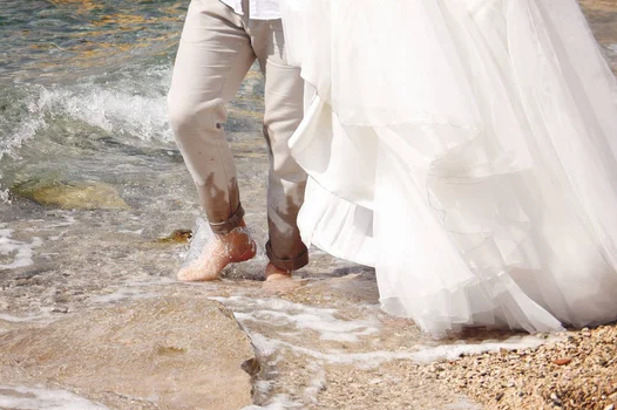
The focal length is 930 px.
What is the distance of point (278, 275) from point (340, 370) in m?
1.03

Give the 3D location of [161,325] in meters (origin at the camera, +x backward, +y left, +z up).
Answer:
(-2.87, 0.46, -0.37)

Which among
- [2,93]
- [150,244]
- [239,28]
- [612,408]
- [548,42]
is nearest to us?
[612,408]

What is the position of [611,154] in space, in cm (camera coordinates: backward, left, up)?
(-275, -90, 15)

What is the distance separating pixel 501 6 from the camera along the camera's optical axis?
2698 mm

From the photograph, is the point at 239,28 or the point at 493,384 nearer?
the point at 493,384

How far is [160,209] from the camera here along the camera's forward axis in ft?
16.6

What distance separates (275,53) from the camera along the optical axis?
10.5 feet

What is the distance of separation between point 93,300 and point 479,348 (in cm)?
157

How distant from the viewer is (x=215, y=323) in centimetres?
284

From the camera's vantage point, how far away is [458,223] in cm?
263

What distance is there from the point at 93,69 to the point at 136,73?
44 cm

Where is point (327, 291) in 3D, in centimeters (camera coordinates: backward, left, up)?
(-348, -7, -32)

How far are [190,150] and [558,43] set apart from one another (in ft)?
4.56

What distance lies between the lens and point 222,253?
12.3 feet

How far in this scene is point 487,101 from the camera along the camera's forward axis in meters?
2.64

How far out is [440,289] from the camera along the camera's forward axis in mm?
2650

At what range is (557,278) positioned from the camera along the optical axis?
2.77 meters

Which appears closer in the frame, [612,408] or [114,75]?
[612,408]

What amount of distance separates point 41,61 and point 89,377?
648 cm

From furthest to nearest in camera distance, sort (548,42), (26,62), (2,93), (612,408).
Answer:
(26,62) → (2,93) → (548,42) → (612,408)

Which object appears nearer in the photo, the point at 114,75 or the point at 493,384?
the point at 493,384

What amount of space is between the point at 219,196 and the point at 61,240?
4.18 ft
